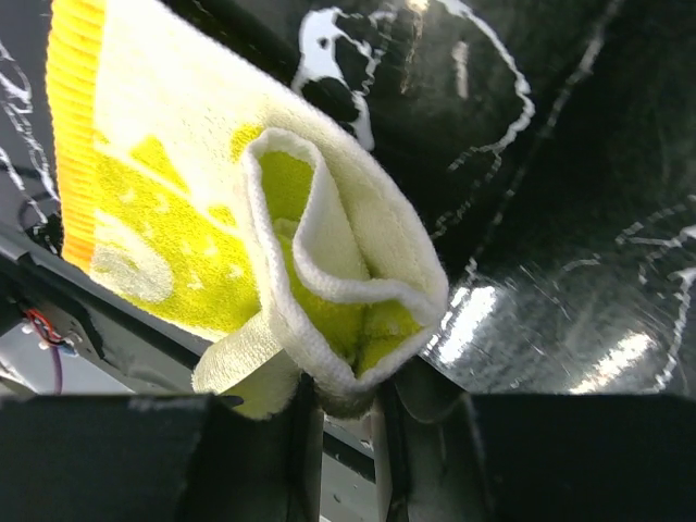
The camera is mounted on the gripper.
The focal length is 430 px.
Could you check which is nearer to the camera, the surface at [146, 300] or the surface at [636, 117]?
The surface at [636, 117].
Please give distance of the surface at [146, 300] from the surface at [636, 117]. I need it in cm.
Around 19.0 cm.
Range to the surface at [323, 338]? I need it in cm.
Around 9.4 cm.
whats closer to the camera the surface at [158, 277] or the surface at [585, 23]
The surface at [585, 23].
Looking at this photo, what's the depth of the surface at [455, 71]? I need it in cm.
Around 9.3 cm.
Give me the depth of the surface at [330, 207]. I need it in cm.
Around 10.3 cm.
